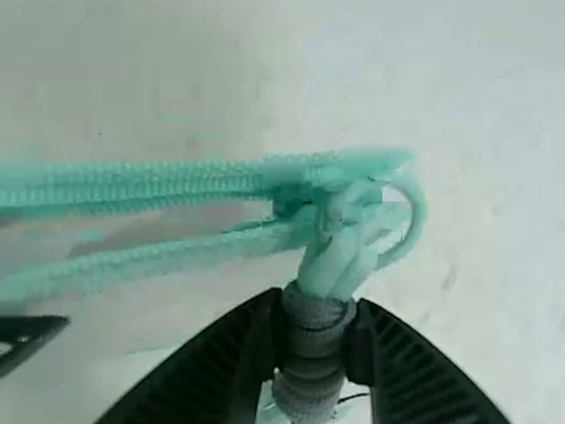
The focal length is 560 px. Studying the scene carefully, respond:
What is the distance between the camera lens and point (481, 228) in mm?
330

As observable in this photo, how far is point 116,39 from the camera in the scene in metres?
0.329

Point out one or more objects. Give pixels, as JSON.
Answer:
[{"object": "zipper", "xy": [171, 186]}]

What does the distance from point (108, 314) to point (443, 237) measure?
0.193 meters

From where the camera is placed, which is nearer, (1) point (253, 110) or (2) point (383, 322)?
(2) point (383, 322)

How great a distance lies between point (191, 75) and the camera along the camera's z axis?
32.9cm

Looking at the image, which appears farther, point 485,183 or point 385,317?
point 485,183

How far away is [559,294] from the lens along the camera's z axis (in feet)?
1.081

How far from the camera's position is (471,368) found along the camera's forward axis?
12.66 inches

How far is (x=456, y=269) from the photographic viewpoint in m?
0.326

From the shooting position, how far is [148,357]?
308mm

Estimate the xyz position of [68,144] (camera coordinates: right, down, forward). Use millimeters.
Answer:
(-115, -36, 320)

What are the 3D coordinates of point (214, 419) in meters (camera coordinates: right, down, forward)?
(-0.011, 0.033, 0.092)

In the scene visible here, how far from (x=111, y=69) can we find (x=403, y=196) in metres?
0.180

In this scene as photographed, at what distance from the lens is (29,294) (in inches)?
12.11

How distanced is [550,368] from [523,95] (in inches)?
6.62

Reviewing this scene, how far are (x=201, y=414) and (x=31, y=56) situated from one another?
28.7 cm
